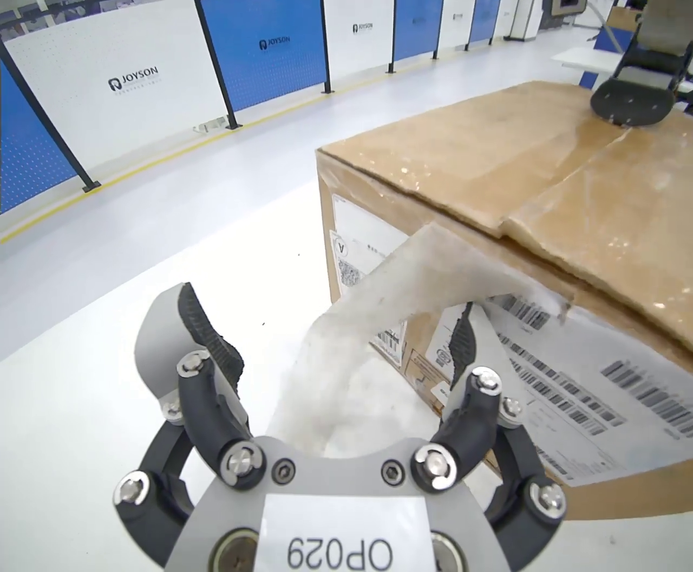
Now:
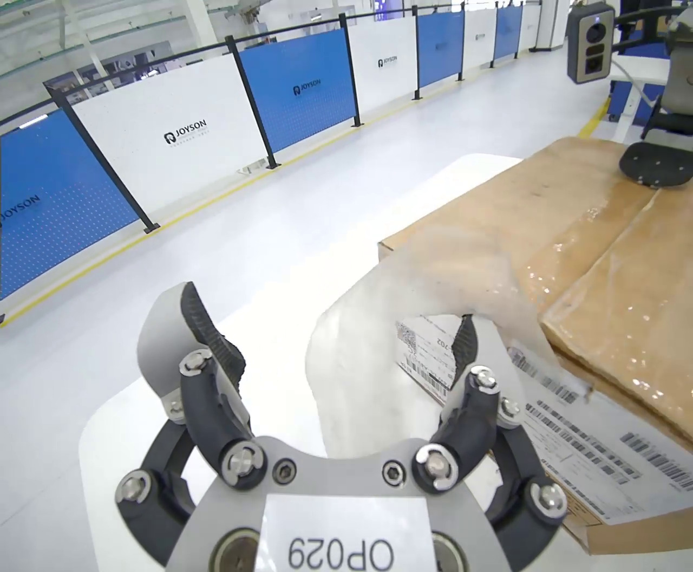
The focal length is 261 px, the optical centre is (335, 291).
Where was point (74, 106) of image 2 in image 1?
[7, 42]
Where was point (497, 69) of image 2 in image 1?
[471, 53]
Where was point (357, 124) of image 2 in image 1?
[327, 91]
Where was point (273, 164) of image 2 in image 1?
[233, 125]
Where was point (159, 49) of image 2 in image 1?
out of view
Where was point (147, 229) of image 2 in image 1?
[86, 188]
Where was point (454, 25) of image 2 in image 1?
[433, 0]
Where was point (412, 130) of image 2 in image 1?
[384, 104]
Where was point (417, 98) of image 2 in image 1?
[390, 72]
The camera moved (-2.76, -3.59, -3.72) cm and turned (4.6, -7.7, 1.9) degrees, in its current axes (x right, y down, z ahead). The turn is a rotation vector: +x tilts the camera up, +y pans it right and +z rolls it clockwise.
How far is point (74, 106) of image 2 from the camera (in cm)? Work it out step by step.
Match in image 1: (7, 42)
Lens distortion: too large to triangulate
Depth ≈ 165.2 cm
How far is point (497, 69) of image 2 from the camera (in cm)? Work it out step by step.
Match in image 1: (471, 53)
Lens distortion: too large to triangulate
Depth ≈ 472.7 cm
